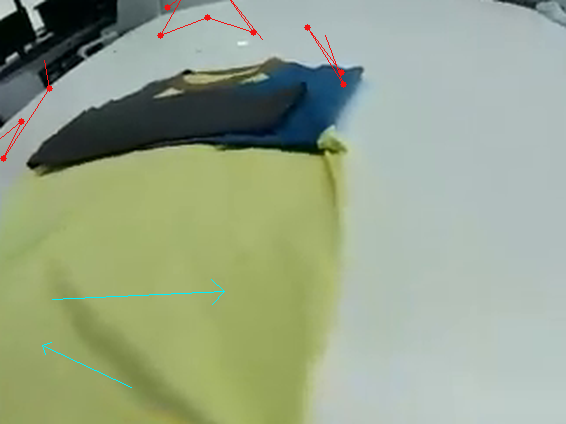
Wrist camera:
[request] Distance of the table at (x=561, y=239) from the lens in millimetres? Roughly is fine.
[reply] Around 174 millimeters
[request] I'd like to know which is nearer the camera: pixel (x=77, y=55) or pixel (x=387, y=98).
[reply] Pixel (x=387, y=98)
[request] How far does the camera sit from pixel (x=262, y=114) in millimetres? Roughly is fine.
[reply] Around 312 millimeters
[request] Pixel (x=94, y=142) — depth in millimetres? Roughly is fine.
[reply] Around 354 millimeters
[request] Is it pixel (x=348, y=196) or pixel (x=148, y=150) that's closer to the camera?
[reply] Pixel (x=348, y=196)
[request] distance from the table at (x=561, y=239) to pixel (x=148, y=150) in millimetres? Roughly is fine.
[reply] Around 324 millimeters
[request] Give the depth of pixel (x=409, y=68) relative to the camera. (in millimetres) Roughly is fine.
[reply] Around 375 millimeters
